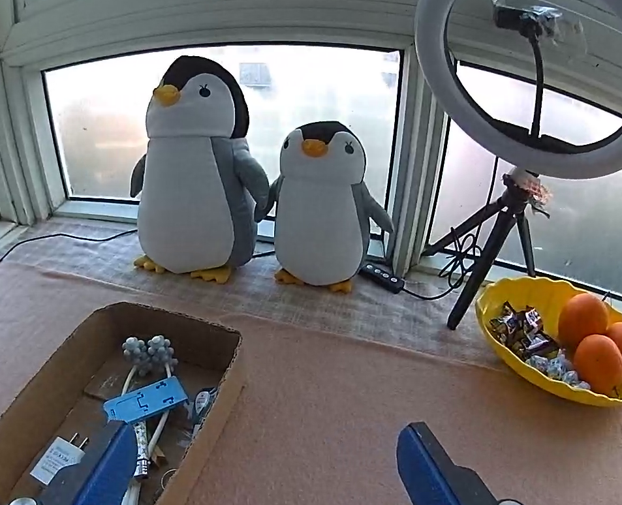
Compared with the spot at pixel (180,471), the spot at pixel (32,28) is farther from the lens by 24 cm.
Compared with the spot at pixel (211,447), the spot at pixel (167,299) is farther from the lens by 19 cm.
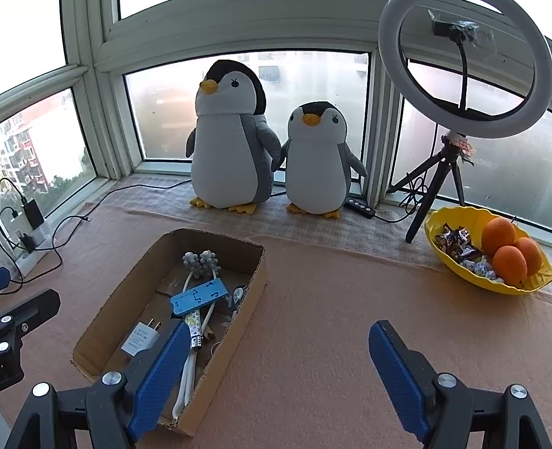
Compared with the spot at pixel (210,378), the spot at pixel (271,337) is farther from the lens by 9 cm.
Compared with the spot at pixel (189,236), the spot at pixel (73,231) is farther from the lens by 13 cm.
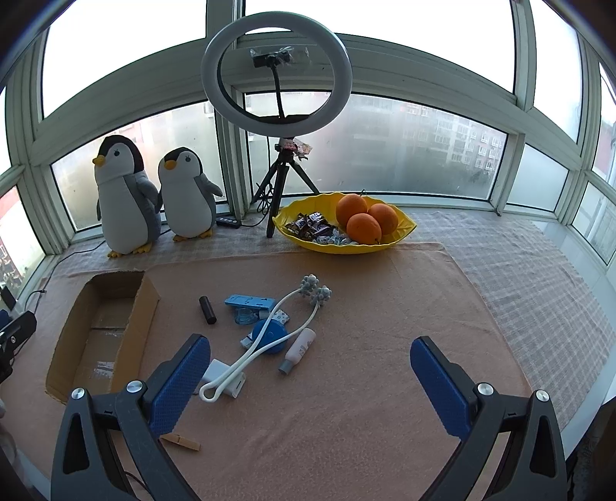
Compared with the spot at pixel (287,430), the spot at pixel (345,161) is farther from the lens by 34 cm.
Compared with the spot at pixel (462,381), the spot at pixel (426,204) is farther from the lens by 59 cm.
